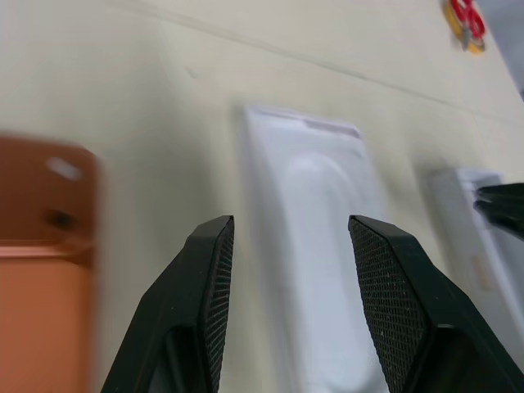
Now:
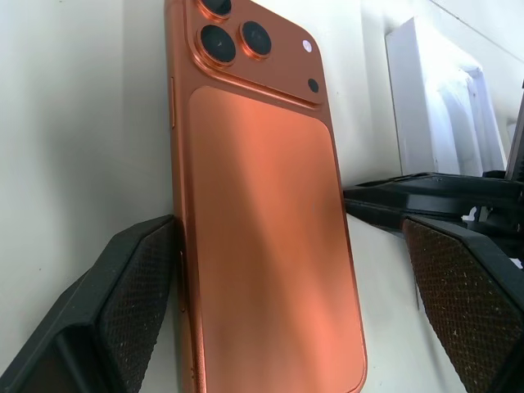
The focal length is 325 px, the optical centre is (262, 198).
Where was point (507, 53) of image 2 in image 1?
[431, 98]
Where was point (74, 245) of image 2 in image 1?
out of view
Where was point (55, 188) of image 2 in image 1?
out of view
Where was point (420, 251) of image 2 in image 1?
on the gripper
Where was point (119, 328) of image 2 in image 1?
on the gripper
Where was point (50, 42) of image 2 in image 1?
out of view
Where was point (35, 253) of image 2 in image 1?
out of view
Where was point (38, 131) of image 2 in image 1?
out of view
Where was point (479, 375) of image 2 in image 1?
on the gripper
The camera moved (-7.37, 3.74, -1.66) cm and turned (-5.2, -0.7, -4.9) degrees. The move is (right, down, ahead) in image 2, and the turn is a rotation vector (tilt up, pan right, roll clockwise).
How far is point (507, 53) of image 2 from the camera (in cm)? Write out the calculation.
Same point in image 1: (431, 98)
Lens distortion: small
Without the rotation = (431, 98) rotated by (5.2, 0.7, 4.9) degrees = (451, 80)
Shift in x = 451 - 507 = -56 px
Pixels from centre = 451 - 262 = 189 px
Depth = (focal length * move right - pixels from centre * move ahead) / shift = (325 * (-7.37) - 189 * (-1.66)) / (-56) = (-2395.25 - (-313.74)) / (-56) = -2081.51 / (-56) = 37.2 cm
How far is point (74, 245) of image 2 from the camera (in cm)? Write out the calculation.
Same point in image 1: out of view, so can't triangulate
Estimated depth: about 8.5 cm
